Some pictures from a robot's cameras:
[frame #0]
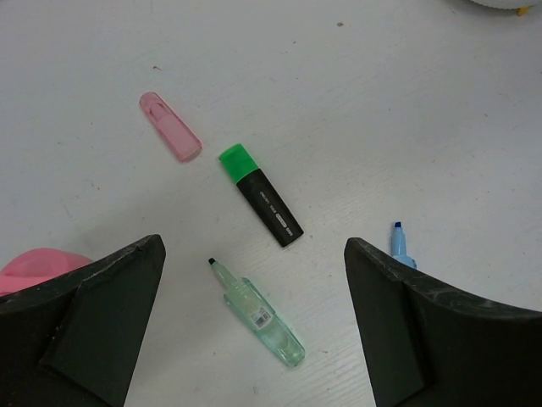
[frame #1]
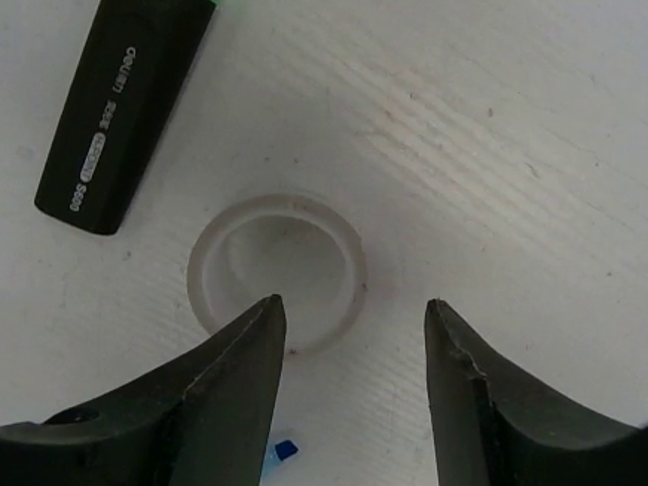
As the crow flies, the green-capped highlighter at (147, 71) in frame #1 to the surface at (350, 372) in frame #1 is 4 inches.
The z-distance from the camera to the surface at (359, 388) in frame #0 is 11 inches.
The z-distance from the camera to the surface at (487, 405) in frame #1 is 3 inches.
